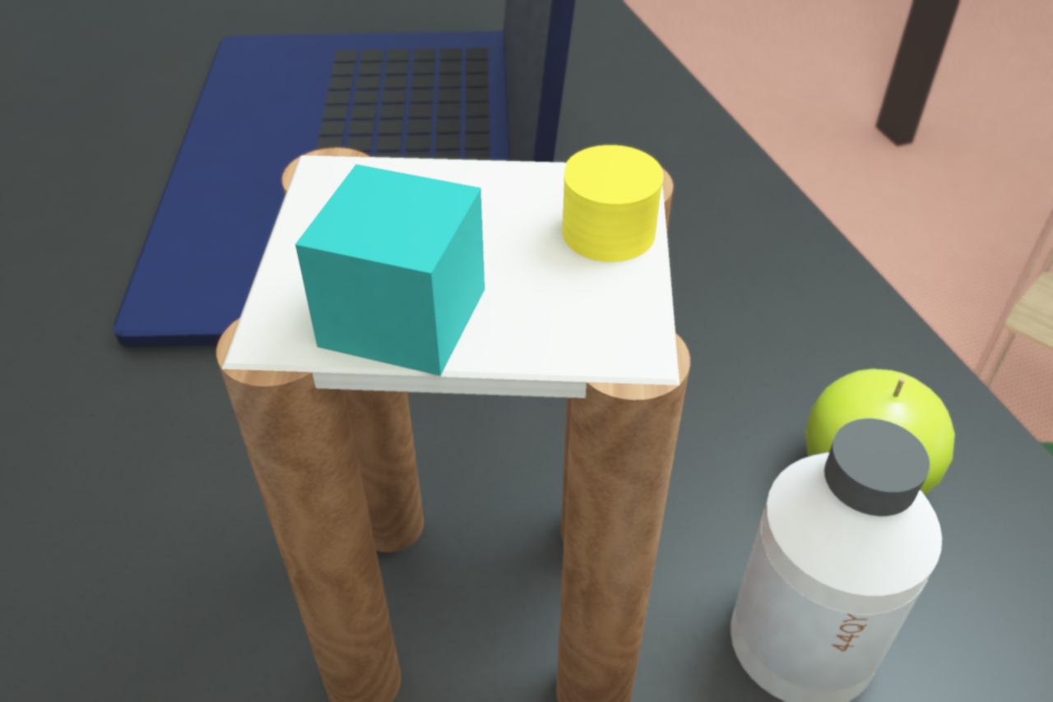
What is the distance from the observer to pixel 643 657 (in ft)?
1.27

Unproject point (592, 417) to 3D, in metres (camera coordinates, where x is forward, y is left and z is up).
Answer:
(0.243, -0.017, -0.017)

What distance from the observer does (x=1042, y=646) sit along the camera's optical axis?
391mm

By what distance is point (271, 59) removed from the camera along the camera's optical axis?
699 mm

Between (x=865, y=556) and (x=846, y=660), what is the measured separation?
5.6cm

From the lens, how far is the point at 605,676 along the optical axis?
33.7cm

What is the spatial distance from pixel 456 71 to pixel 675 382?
50.1 centimetres

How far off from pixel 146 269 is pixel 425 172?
0.983ft

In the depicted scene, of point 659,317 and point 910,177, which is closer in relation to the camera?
point 659,317

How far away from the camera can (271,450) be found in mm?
254

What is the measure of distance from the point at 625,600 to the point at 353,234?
149 millimetres

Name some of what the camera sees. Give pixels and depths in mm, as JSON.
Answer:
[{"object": "cube", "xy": [394, 267], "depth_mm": 216}, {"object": "cap", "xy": [610, 203], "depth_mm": 253}]

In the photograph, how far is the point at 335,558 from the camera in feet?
0.96

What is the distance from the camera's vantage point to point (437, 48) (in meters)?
0.71

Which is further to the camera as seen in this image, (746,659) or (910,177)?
(910,177)

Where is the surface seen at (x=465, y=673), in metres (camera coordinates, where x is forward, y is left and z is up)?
(0.383, 0.024, -0.128)

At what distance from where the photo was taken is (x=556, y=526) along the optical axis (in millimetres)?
432

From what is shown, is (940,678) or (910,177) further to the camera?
(910,177)
